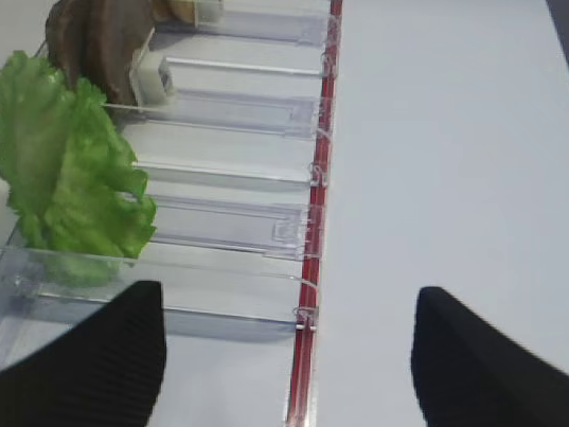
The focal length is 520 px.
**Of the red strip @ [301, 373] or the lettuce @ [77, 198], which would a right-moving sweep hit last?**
The red strip

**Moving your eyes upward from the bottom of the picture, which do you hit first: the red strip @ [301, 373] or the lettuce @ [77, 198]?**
The red strip

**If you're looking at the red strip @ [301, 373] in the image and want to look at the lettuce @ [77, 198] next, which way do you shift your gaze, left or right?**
Left

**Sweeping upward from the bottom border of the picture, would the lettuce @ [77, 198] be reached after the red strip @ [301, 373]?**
Yes

